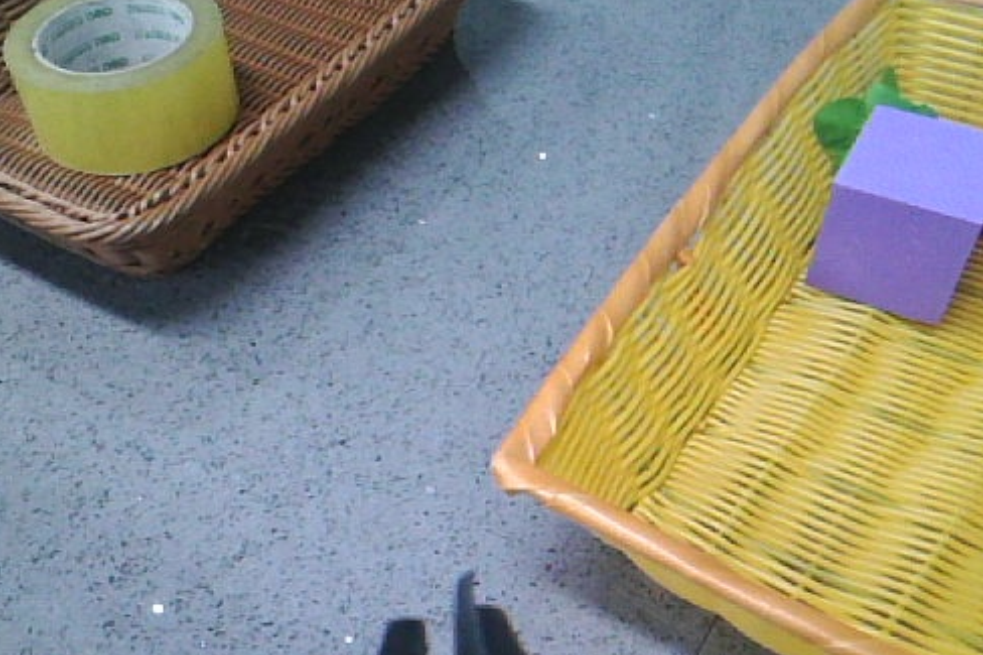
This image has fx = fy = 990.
Estimate how far from the lens the tape is.

0.489 m.

Along its longest axis, how long is the purple block?

0.082 m.

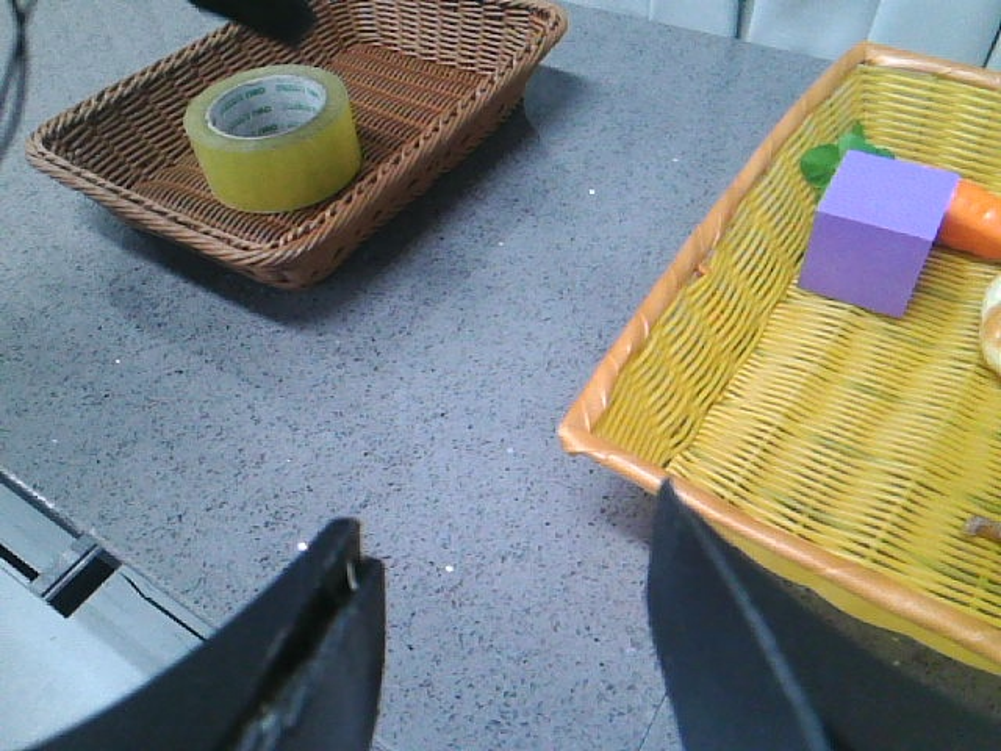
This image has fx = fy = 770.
Estimate how far from the lens the tape is.

0.498 m.

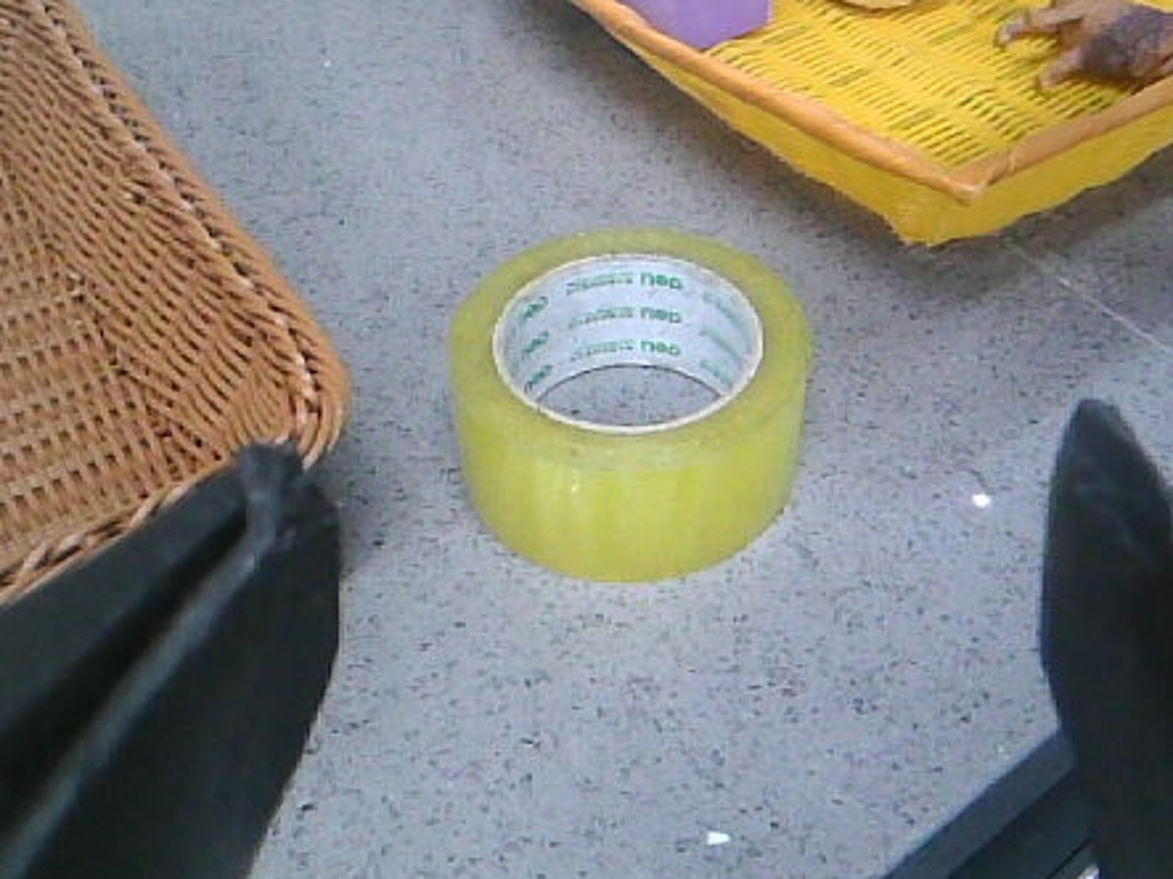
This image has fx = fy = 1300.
Estimate how far from the lens the tape is.

0.362 m.

